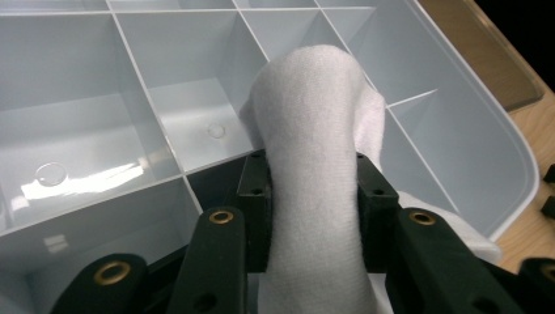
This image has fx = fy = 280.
In this picture, how far from the camera is the white cloth at (313, 131)? Use m. Tell me briefly.
Estimated at 0.084 metres.

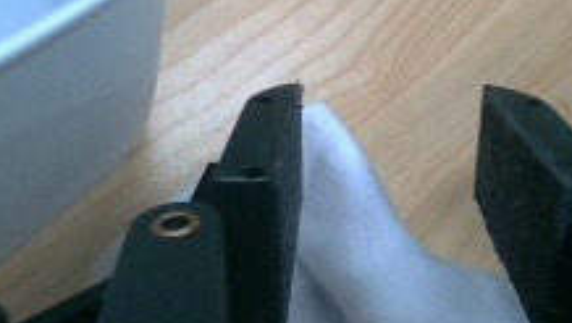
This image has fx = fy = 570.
In this picture, how far from the camera is pixel (74, 59)? Use m. Tell me briefly.
Estimated at 0.095 metres.

